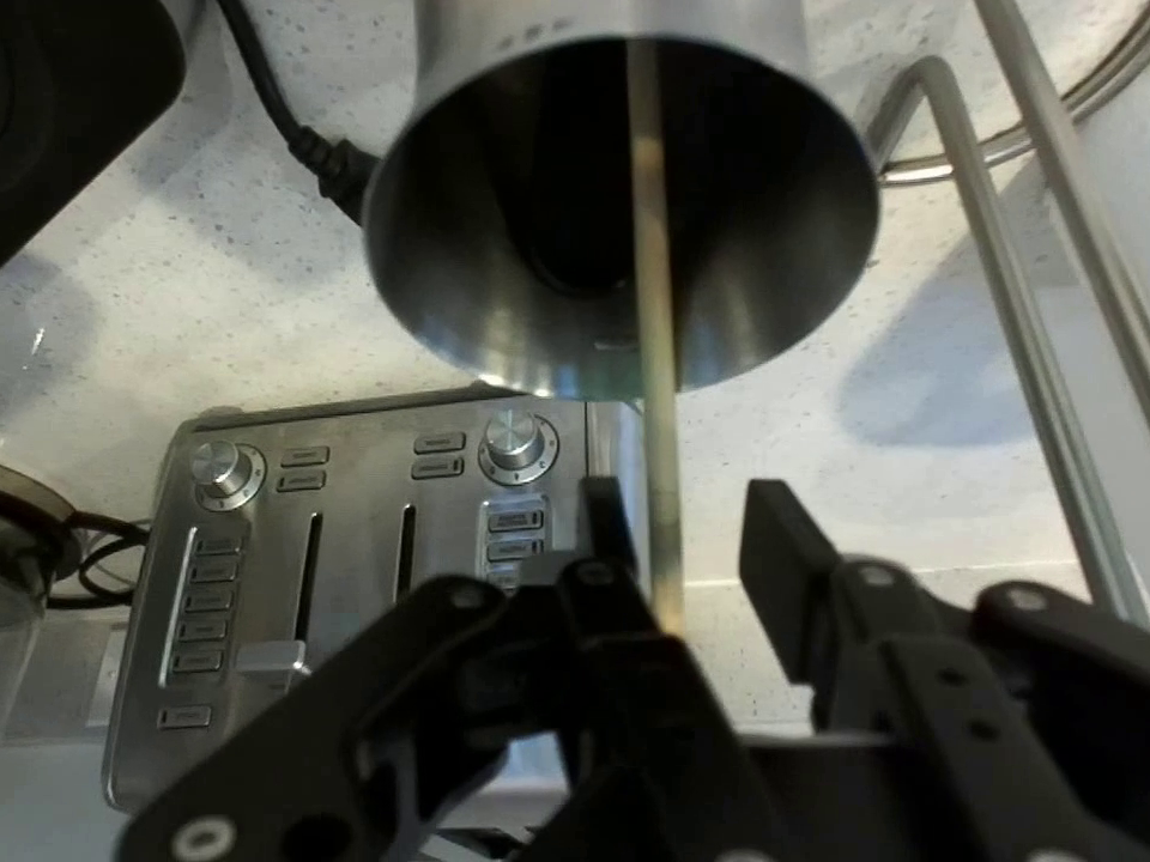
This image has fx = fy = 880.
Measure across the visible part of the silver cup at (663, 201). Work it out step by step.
Physical span: about 7.8 cm
Opposite edges: (365, 201), (881, 201)
Span in pixels = 881 - 365 = 516 px
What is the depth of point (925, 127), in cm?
30.8
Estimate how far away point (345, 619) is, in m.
0.384
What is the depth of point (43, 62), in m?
0.253
